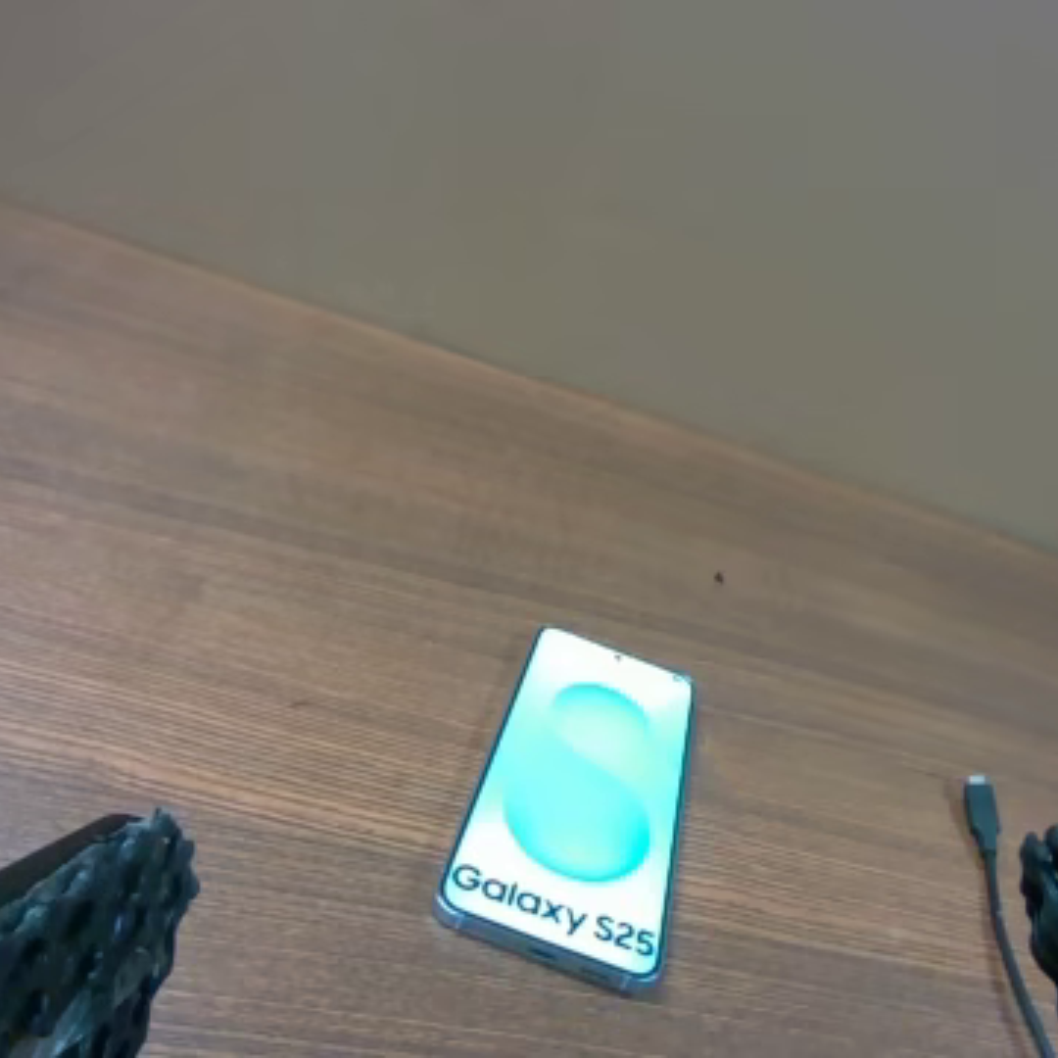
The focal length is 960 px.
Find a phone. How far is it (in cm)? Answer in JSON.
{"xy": [556, 871], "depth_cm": 29.2}
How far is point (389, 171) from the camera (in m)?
0.549
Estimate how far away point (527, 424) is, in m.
0.558
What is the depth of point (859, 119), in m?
0.541
